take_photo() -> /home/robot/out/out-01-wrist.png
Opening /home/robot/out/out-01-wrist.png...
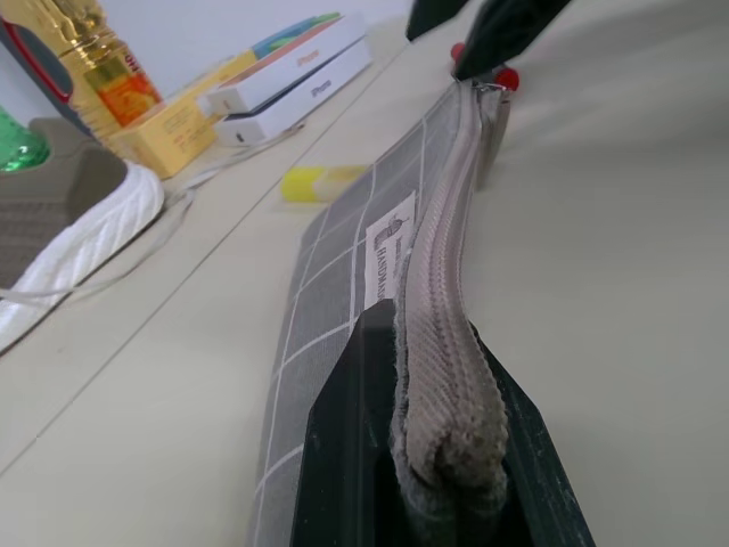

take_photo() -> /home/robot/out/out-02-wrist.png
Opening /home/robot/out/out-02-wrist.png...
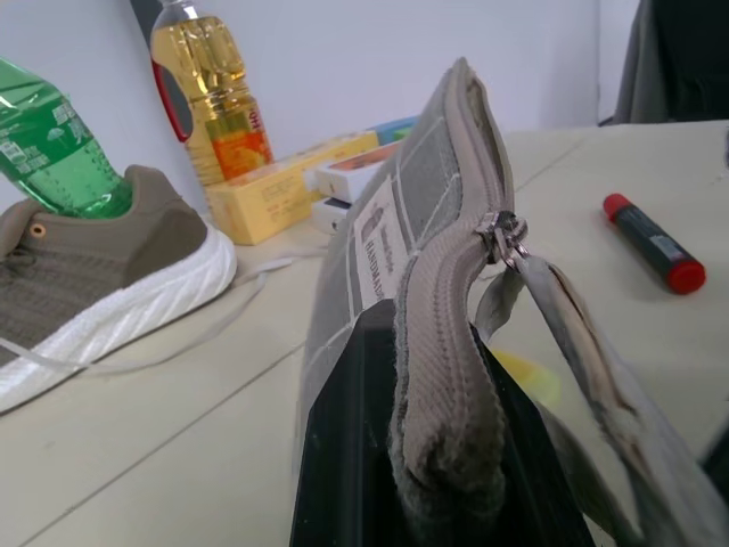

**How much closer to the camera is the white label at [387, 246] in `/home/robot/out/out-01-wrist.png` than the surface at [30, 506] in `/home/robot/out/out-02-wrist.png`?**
6cm.

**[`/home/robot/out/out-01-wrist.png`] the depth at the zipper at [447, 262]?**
Roughly 8cm.

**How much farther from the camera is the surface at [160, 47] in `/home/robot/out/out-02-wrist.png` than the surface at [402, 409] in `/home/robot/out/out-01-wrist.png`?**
42cm.

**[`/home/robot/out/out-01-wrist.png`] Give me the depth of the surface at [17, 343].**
Roughly 33cm.

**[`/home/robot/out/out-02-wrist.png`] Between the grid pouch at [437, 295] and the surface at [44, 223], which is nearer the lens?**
The grid pouch at [437, 295].

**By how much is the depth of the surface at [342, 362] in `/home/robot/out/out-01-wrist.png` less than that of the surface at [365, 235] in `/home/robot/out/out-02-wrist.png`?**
9cm.

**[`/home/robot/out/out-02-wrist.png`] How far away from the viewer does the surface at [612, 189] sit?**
Roughly 38cm.

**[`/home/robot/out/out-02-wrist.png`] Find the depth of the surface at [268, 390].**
Roughly 24cm.

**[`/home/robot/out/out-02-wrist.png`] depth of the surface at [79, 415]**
Roughly 26cm.

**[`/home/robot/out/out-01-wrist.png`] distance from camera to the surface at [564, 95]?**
Roughly 27cm.

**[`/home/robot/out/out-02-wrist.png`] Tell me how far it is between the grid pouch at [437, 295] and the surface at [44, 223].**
Roughly 31cm.

